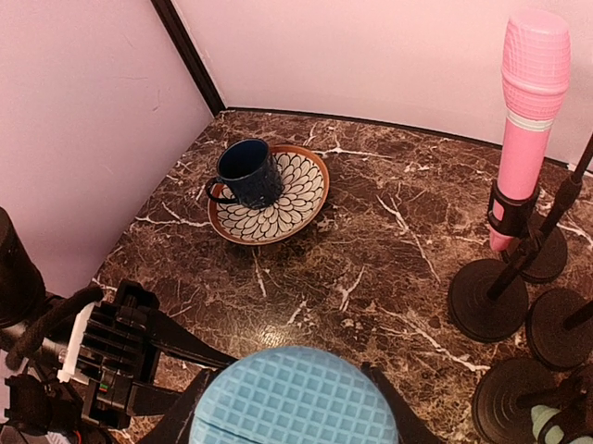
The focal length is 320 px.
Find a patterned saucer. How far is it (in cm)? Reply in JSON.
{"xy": [244, 226], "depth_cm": 50.9}
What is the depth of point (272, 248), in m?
0.484
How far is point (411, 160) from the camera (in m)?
0.505
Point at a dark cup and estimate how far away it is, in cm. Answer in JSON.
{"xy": [242, 157], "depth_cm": 51.2}
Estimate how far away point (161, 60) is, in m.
0.626
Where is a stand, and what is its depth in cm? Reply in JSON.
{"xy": [488, 300], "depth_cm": 32.5}
